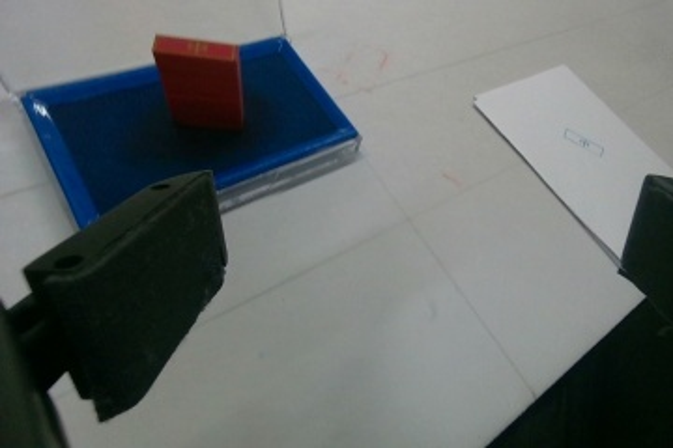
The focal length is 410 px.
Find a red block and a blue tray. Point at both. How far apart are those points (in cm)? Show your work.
Red block: at (199, 81), depth ≈ 17.7 cm
Blue tray: at (309, 120), depth ≈ 21.9 cm
Difference across the image ≈ 4.0 cm
Depth difference = 21.9 − 17.7 = 4.2 cm
Straight-line distance = √(difference across the image² + depth difference²) = √(4.0² + 4.2²) = 5.8 cm
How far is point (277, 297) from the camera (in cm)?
18.3
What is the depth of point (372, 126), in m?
0.248
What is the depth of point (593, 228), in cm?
24.7
